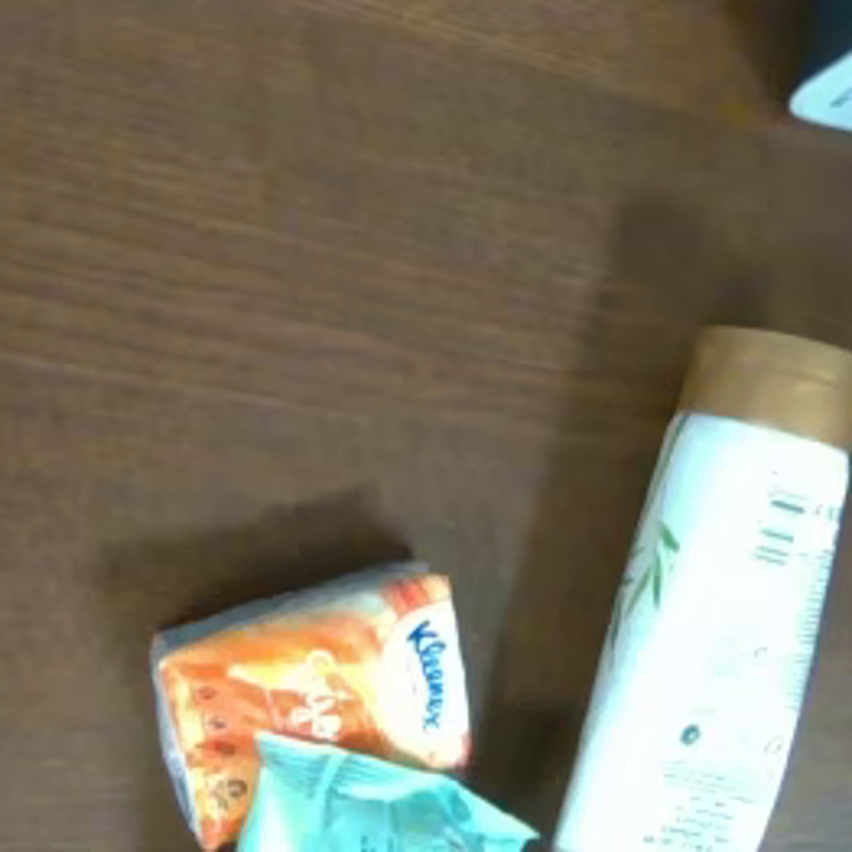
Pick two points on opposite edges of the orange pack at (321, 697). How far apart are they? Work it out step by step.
Physical size ≈ 7.7 cm
Edges: (163, 748), (460, 654)
Size in pixels = √((460 − 163)² + (748 − 654)²) = 312 px
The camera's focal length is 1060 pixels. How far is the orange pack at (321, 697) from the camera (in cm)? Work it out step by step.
Depth = focal length × physical size ÷ size in pixels = 1060 × 7.7 ÷ 312 = 26.2 cm
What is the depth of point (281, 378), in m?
0.28
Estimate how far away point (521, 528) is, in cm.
30.4
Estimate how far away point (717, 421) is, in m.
0.28
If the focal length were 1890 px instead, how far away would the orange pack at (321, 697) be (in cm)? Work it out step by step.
Depth = focal length × physical size ÷ size in pixels = 1890 × 7.7 ÷ 312 = 46.6 cm
